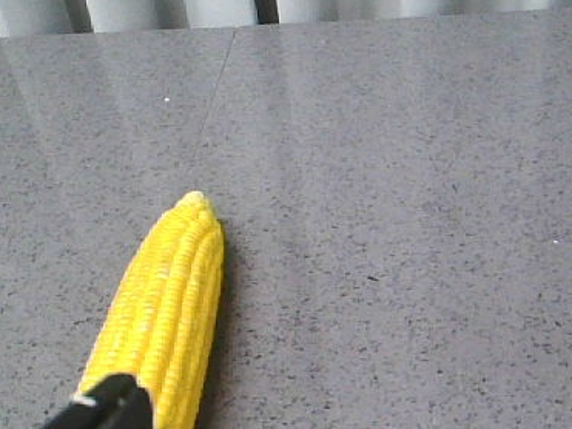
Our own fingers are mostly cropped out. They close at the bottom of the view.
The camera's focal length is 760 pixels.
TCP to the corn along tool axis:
7.2 inches
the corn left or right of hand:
Left
